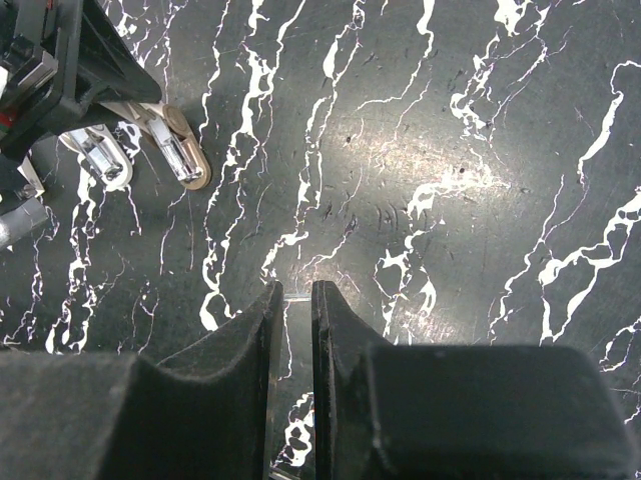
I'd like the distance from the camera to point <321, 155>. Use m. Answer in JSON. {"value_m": 0.306}
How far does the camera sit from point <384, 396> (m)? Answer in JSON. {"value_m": 0.035}
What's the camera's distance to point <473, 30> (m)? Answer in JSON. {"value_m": 0.276}
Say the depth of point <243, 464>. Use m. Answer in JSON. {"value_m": 0.072}
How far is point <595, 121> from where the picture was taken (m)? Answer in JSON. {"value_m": 0.268}
